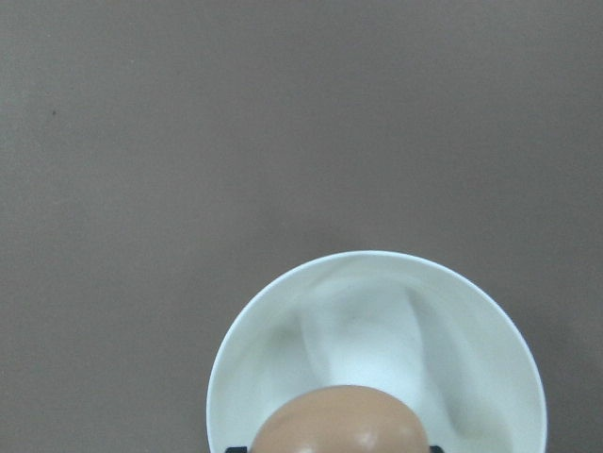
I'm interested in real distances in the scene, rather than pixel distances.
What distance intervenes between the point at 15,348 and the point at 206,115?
0.150 meters

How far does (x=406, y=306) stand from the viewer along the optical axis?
0.197 meters

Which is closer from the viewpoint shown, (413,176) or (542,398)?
(542,398)

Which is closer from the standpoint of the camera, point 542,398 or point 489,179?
point 542,398

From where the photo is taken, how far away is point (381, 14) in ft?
0.693

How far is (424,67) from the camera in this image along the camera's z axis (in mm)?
208

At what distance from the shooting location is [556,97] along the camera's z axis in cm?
20.2

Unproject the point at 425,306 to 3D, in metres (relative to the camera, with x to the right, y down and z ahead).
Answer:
(0.055, 0.034, 0.194)

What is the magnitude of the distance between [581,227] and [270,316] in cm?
14.5

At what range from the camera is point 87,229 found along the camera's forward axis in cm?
21.8

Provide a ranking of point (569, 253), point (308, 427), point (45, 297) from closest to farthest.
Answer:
1. point (308, 427)
2. point (569, 253)
3. point (45, 297)

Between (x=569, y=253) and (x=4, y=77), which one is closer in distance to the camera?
(x=569, y=253)

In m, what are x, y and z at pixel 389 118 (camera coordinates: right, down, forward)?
(0.042, -0.052, 0.208)

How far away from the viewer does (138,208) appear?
21.7cm

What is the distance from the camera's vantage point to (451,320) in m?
0.188

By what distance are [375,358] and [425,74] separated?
0.135 meters

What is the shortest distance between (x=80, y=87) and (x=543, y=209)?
233mm

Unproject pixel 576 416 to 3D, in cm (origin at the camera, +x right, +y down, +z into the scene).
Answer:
(12.2, 8.3, 19.3)

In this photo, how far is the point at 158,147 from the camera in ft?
0.714

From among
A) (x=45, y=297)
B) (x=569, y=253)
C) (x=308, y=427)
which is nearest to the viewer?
(x=308, y=427)

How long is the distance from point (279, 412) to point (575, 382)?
0.137m

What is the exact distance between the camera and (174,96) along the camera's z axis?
0.218 metres

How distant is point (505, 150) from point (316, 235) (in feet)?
0.315
